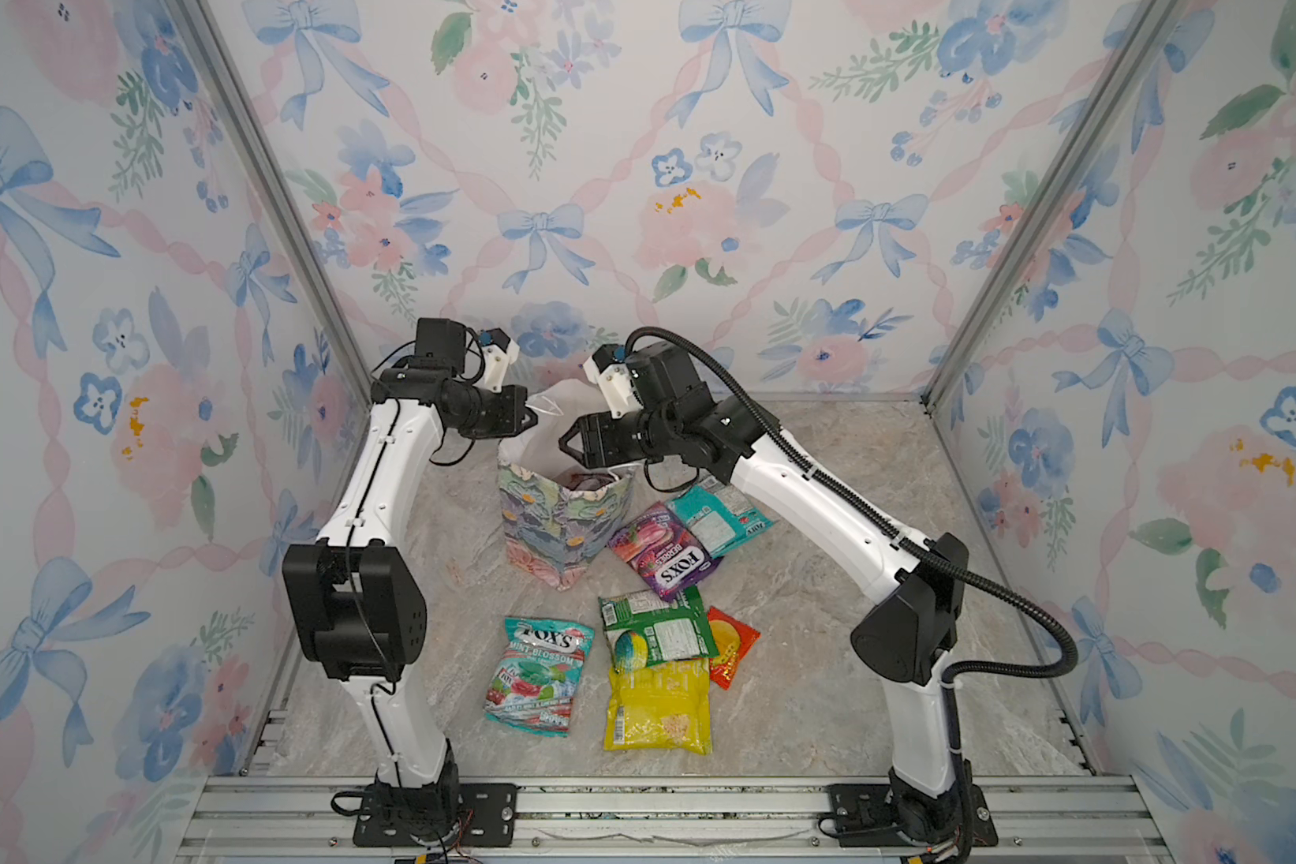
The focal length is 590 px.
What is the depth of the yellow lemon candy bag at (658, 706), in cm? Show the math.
Edge pixels: (605, 706), (711, 706)
True span ~ 14.9 cm
Apparent span = 711 - 605 = 106 px
Distance from the camera = focal length * true span / apparent span = 590 * 14.9 / 106 = 82.9 cm
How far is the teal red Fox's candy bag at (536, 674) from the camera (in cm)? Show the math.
Edge pixels: (497, 665), (576, 683)
True span ~ 11.6 cm
Apparent span = sqrt((576 - 497)**2 + (683 - 665)**2) = 81 px
Distance from the camera = focal length * true span / apparent span = 590 * 11.6 / 81 = 84.5 cm
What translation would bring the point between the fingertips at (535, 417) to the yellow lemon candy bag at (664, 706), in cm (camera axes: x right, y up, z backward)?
18.9, -40.7, 5.7
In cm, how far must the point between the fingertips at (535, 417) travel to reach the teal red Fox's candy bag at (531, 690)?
38.9
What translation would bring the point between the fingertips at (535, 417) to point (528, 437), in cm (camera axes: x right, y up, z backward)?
-0.8, -3.0, 1.4
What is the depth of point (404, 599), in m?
0.51
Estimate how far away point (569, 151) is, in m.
0.90
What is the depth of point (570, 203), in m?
0.96
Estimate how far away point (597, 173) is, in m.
0.92
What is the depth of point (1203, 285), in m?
0.69
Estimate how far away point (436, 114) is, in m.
0.85
